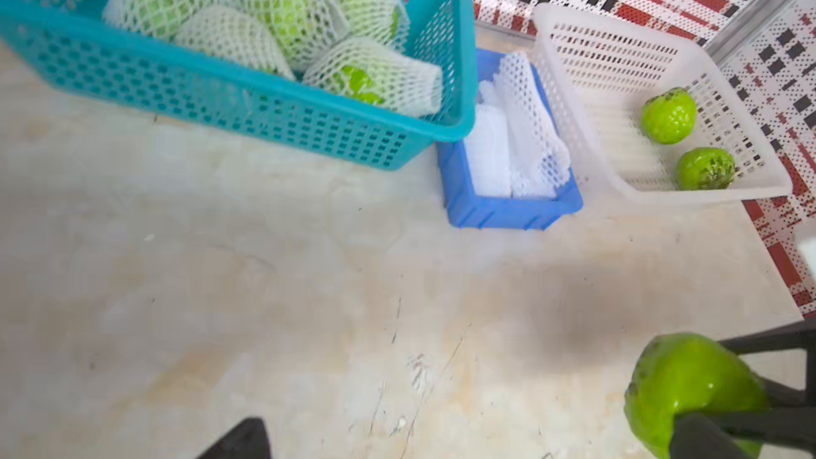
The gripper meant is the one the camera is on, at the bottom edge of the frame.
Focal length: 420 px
Q: what is distance of the bare custard apple to the camera
Tell me briefly.
A: 0.234 m.
Q: Robot, how far forward along the tool axis is the blue tray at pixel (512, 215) from your fingertips? Answer in a sentence.
A: The blue tray is 0.295 m ahead.
Q: Whether the bare custard apple is to the gripper's right.
A: Yep.
Q: How far to the left or right of where the gripper is pointing is the blue tray? Tell me briefly.
A: Roughly 0.041 m to the right for the blue tray.
